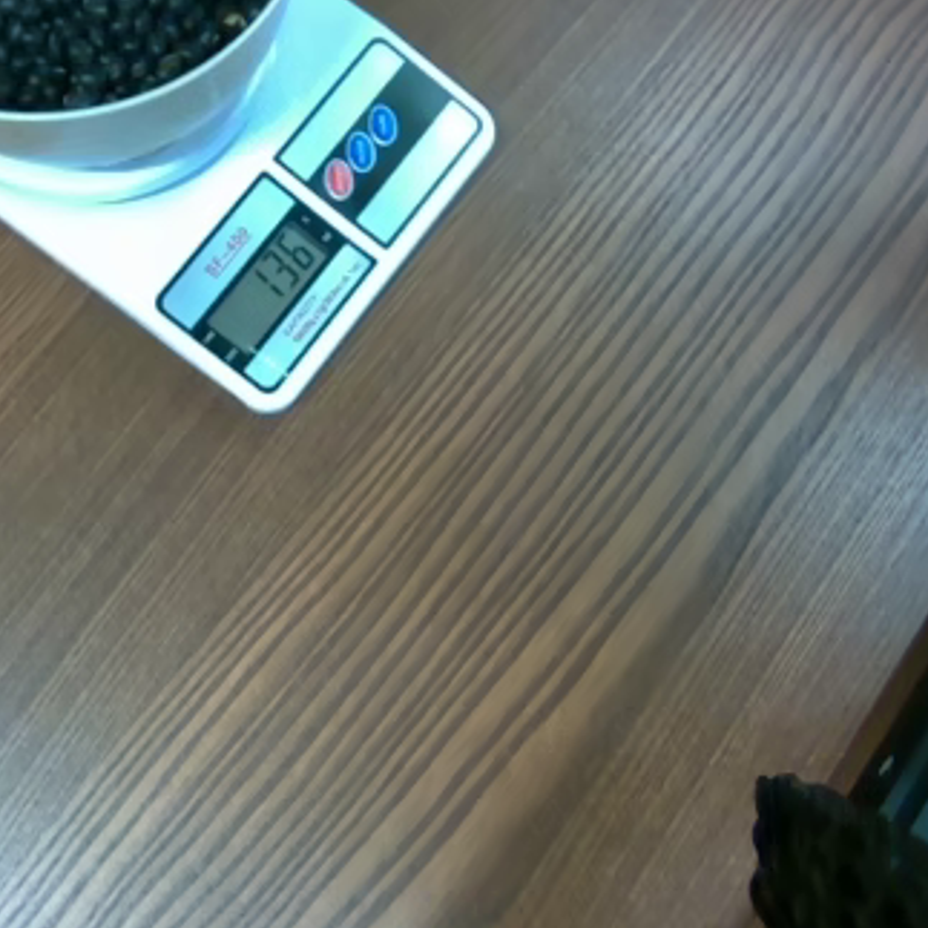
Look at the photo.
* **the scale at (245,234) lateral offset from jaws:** Left by 3.6 cm.
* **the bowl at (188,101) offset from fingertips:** Left by 4.7 cm, up by 5.4 cm, forward by 23.5 cm.
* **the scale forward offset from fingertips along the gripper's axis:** 28.0 cm.
